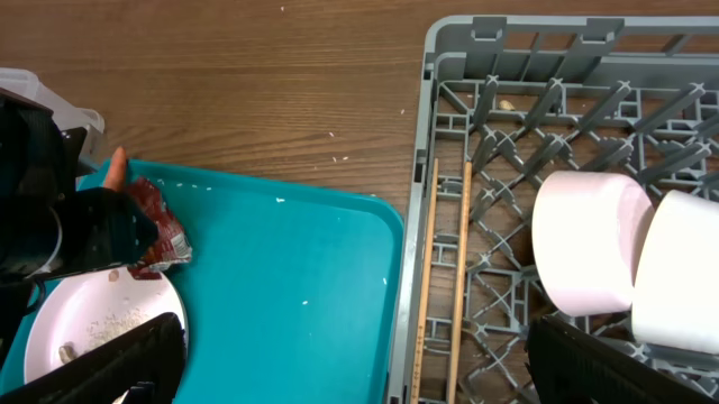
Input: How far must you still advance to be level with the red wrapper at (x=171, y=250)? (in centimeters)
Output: Approx. 25.5cm
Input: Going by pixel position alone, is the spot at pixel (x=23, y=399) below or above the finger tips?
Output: Below
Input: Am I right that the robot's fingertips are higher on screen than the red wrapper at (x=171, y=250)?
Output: No
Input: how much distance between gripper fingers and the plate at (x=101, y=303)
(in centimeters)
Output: Approx. 43.9cm
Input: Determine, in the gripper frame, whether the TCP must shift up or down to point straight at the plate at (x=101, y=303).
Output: Down
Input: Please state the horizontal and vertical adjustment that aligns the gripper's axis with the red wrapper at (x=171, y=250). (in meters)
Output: Left 0.198m, then down 0.137m
